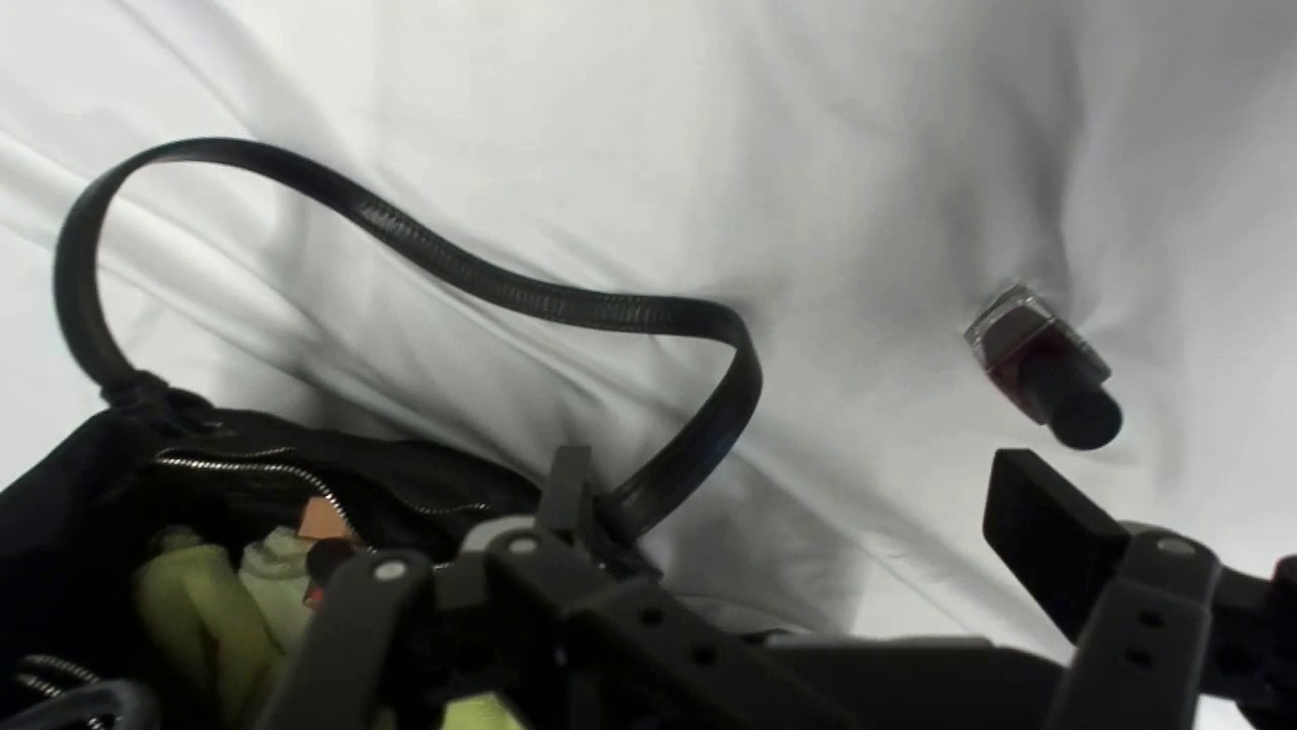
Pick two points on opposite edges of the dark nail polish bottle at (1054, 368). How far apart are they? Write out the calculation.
True span ≈ 2.9 cm
Endpoints: (1016, 406), (1084, 339)
Span in the image = √((1084 - 1016)² + (406 - 339)²) = 95 px
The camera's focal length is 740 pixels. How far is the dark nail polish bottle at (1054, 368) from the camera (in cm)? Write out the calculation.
Depth = focal length · true span / span in the image = 740 · 2.9 / 95 = 22.6 cm
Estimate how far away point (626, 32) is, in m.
0.263
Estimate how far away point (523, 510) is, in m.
0.252
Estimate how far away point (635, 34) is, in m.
0.263
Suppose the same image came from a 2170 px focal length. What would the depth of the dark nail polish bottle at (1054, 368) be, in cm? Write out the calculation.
Depth = focal length · true span / span in the image = 2170 · 2.9 / 95 = 66.2 cm
